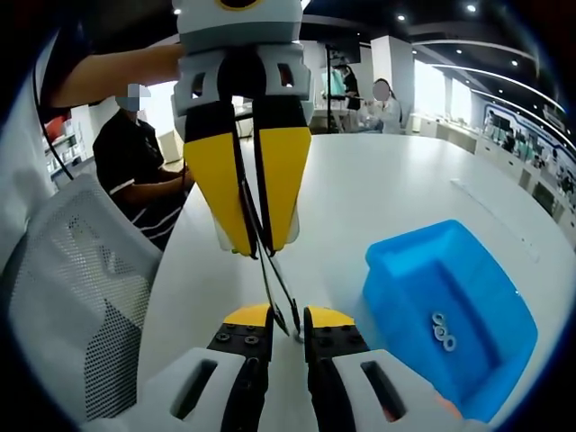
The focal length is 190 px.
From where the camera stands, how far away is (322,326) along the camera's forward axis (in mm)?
79

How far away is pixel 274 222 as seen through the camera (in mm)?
69

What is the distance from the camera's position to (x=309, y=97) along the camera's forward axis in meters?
0.080

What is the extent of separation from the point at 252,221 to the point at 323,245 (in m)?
0.149

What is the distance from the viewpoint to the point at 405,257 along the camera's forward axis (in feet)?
0.460

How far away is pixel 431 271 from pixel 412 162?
0.371m

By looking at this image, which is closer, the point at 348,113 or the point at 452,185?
the point at 452,185

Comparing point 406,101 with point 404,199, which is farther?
point 406,101

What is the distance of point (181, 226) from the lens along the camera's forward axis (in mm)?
254

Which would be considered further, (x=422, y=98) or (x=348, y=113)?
(x=422, y=98)

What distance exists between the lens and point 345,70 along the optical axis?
1.377 metres

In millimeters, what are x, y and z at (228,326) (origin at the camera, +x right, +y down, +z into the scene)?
(-30, 52, 80)

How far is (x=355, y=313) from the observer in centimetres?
13.7

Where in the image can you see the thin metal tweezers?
(283, 282)

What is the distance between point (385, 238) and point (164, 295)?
25.6 cm

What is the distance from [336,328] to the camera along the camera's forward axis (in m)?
0.076

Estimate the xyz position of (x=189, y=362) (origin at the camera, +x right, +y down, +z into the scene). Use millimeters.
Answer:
(-36, 52, 48)

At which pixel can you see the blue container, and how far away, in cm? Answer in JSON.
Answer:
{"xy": [405, 271], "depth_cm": 15.2}

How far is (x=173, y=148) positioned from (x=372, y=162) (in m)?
4.000
